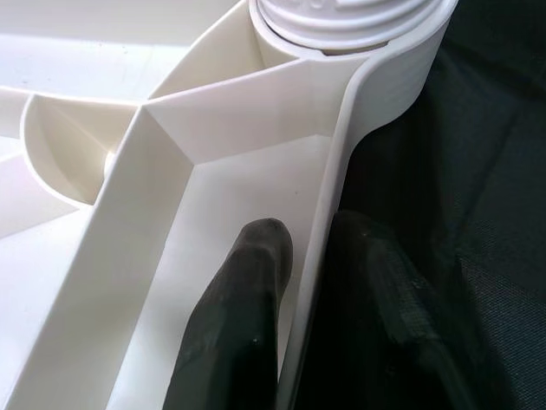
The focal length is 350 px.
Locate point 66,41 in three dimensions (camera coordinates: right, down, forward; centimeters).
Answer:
(-11.9, -9.4, 20.3)

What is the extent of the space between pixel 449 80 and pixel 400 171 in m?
0.041

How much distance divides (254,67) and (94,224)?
3.41 inches

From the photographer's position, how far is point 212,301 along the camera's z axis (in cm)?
6.4

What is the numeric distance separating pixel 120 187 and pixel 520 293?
118 mm

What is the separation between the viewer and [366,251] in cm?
7.1

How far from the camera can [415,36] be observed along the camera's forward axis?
3.60 inches

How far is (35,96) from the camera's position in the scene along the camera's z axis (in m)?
0.129

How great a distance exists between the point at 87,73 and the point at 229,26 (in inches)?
4.17

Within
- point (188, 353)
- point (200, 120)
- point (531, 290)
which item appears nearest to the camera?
point (188, 353)

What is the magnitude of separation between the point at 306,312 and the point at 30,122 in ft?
0.391

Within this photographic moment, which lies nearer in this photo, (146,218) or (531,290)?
(531,290)

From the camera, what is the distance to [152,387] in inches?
4.48

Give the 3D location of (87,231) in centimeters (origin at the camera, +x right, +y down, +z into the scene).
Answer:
(-5.2, 0.7, 9.8)

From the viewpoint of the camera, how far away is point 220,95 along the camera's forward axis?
11.0cm

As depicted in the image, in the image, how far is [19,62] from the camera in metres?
0.206

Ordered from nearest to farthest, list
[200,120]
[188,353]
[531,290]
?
[188,353] → [531,290] → [200,120]

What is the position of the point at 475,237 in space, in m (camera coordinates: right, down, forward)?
(0.059, 0.010, 0.101)

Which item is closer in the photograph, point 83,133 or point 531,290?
point 531,290

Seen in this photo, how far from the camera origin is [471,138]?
0.115 metres

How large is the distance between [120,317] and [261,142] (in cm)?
7.8

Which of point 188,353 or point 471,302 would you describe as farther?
point 471,302

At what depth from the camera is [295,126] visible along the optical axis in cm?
12.4
